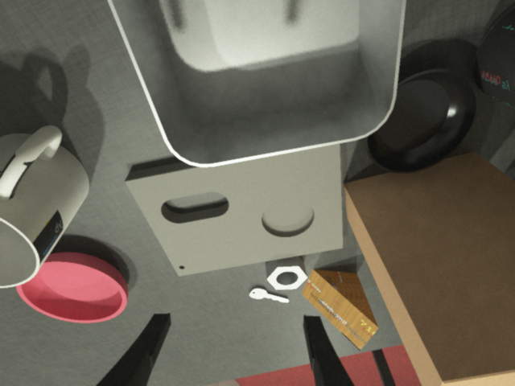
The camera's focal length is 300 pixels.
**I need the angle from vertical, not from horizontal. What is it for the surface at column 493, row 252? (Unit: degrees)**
0

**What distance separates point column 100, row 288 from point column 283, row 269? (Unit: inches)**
8.3

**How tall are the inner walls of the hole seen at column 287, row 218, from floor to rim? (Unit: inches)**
0.2

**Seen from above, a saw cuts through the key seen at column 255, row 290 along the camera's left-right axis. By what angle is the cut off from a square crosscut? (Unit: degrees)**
58

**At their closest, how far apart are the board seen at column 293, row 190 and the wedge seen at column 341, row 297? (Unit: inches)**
1.7

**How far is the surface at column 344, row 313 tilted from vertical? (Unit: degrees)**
39

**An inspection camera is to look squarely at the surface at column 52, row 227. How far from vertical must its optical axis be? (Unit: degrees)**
90

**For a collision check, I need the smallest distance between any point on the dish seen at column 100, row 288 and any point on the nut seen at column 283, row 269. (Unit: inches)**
6.0

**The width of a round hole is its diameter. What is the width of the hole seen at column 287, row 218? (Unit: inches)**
2.0

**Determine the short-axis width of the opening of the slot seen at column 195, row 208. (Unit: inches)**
1.1

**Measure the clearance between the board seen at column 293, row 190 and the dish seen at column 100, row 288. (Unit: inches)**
2.2

